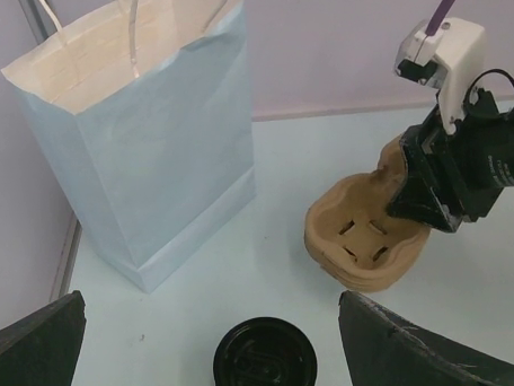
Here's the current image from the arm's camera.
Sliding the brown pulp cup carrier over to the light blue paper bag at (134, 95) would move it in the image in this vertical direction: up.
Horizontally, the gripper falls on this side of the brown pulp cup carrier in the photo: left
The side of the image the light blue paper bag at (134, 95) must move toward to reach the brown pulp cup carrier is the right.
